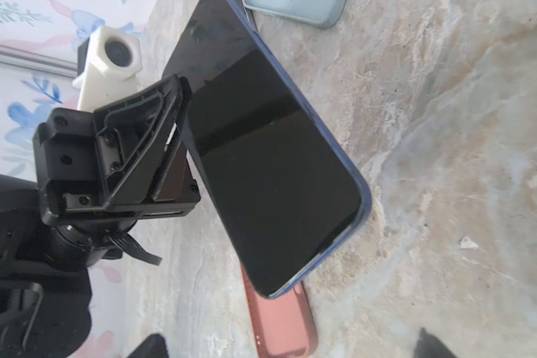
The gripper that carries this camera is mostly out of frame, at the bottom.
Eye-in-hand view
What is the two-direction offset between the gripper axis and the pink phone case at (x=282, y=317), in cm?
0.6 centimeters left and 14.2 centimeters down.
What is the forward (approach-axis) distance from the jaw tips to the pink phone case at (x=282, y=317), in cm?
13.1 centimeters forward.
